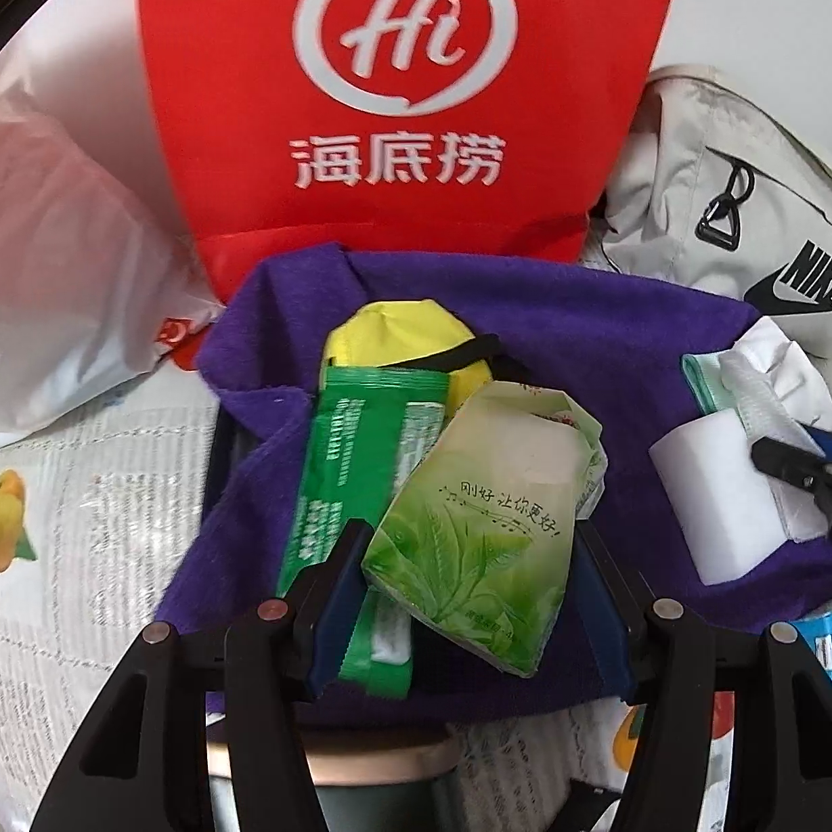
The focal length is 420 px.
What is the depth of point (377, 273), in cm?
20.0
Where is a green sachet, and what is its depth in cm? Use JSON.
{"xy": [376, 424], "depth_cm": 16.1}
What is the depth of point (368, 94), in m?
0.13
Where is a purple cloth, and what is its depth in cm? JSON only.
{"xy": [605, 338], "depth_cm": 24.1}
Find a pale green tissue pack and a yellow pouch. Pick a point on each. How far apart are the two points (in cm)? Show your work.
Pale green tissue pack: at (474, 545), depth ~ 10.6 cm
Yellow pouch: at (387, 332), depth ~ 18.0 cm
Gap in the image plane ~ 8.2 cm
Depth gap = 18.0 - 10.6 = 7.4 cm
Straight-line distance = sqrt(gap in the image plane**2 + depth gap**2) = sqrt(8.2**2 + 7.4**2) = 11.0 cm
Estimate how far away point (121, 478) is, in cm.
15.6
